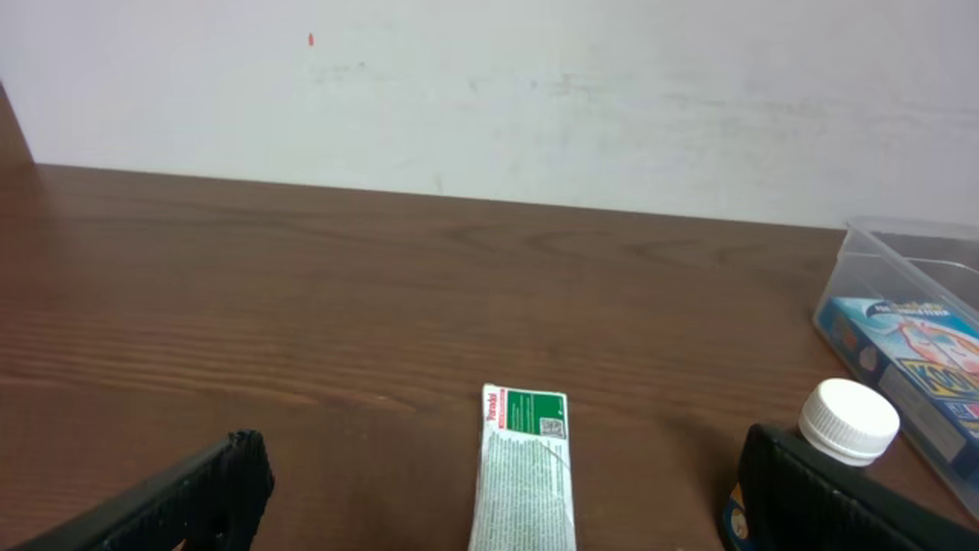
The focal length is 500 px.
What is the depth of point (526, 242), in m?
0.54
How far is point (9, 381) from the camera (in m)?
0.32
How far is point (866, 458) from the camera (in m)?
0.20
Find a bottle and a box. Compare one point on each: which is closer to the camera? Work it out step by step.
Bottle: at (848, 421), depth: about 19.4 cm
Box: at (522, 469), depth: about 25.6 cm
Comparison: 19.4 < 25.6
Answer: bottle
